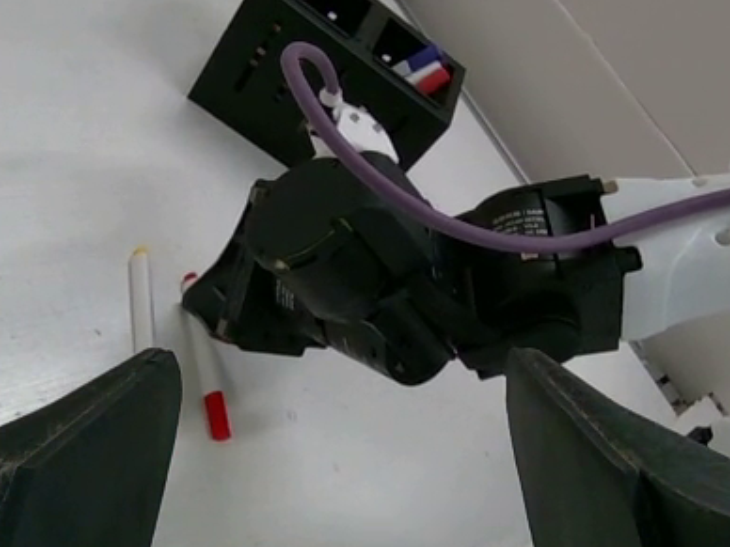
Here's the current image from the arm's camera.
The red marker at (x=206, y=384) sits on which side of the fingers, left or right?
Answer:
left
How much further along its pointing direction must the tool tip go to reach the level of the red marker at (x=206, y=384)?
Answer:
16.5 centimeters
